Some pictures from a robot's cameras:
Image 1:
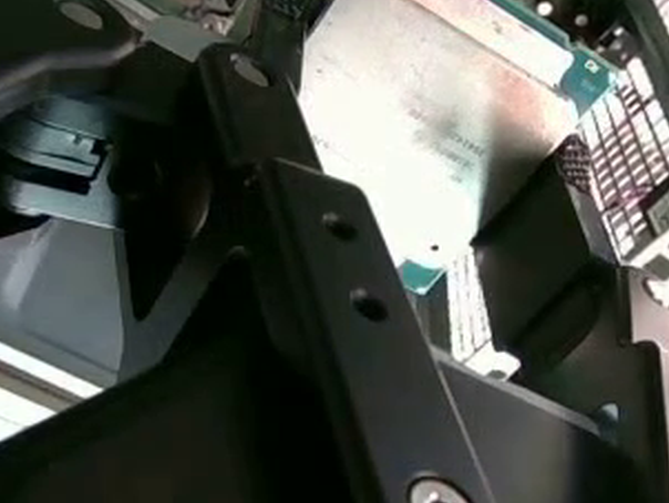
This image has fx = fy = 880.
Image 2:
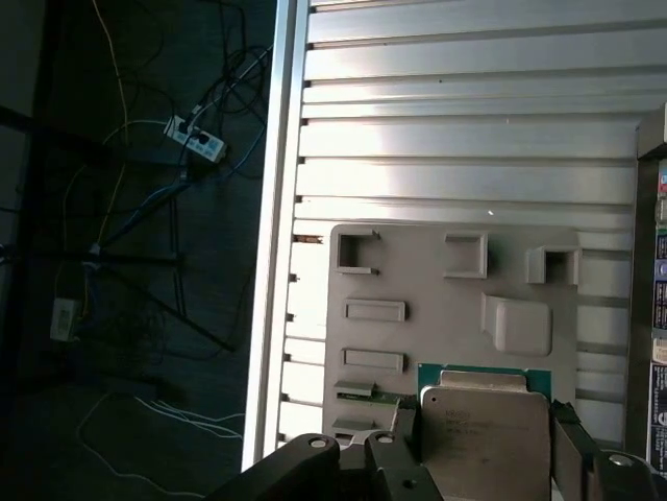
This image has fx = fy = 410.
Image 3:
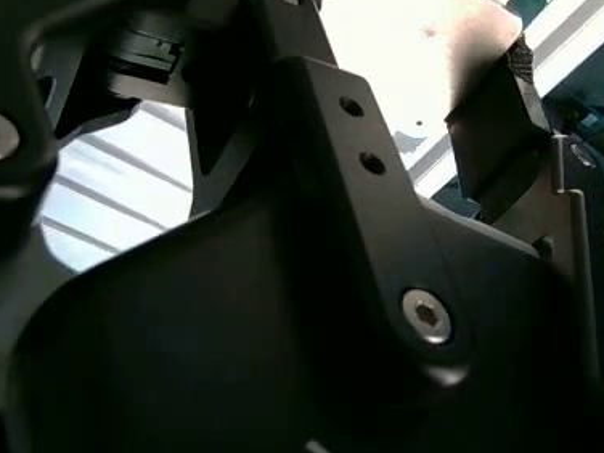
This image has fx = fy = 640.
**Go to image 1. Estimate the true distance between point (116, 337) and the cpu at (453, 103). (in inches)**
7.6

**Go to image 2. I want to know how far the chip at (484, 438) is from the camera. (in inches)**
5.5

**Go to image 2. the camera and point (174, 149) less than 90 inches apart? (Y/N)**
Y

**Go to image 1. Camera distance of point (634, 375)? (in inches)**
4.3

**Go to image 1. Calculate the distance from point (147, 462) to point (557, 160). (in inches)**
4.1

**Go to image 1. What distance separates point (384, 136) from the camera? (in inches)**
5.9

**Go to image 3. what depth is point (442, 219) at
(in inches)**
3.8

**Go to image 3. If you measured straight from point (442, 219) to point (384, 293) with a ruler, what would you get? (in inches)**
1.2

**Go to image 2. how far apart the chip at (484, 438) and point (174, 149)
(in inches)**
53.4

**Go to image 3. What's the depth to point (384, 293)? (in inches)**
2.8

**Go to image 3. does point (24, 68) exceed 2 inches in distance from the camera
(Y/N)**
Y

